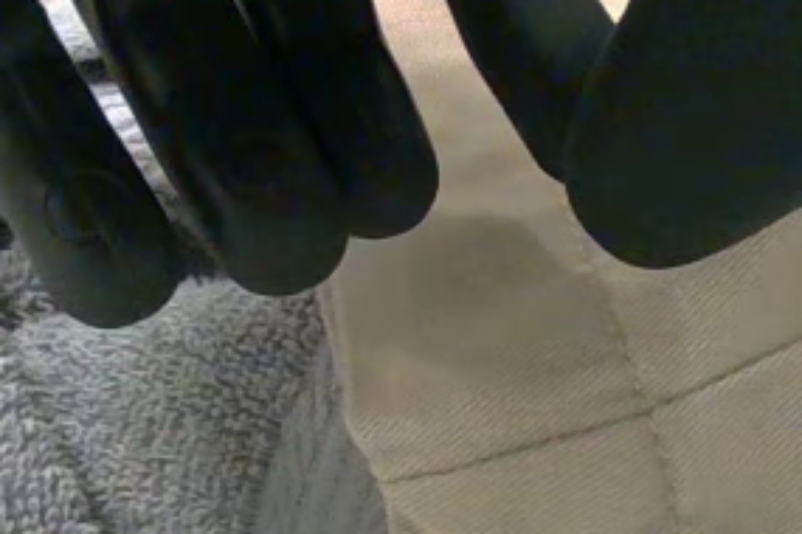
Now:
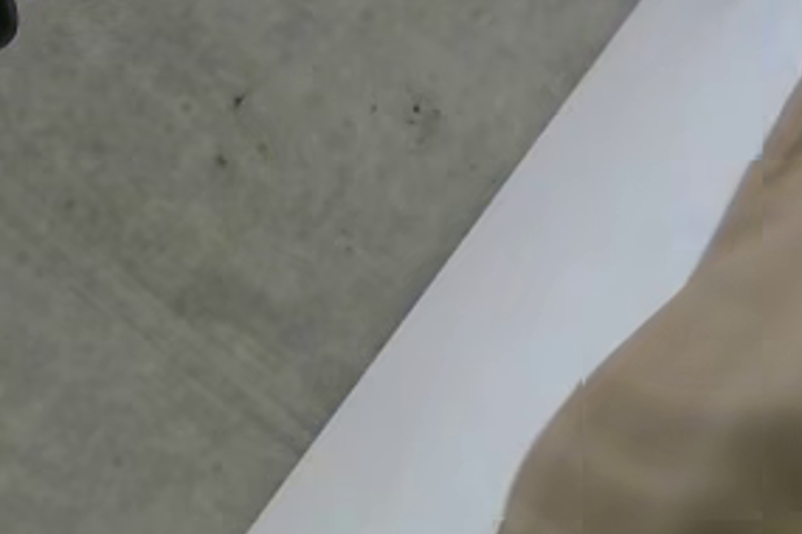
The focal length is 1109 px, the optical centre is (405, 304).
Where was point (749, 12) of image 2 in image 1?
out of view
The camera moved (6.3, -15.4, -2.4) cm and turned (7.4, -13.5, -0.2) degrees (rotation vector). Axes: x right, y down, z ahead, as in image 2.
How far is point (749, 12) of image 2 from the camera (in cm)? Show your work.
In image 1: out of view, so can't triangulate
Estimated depth ≈ 57.1 cm
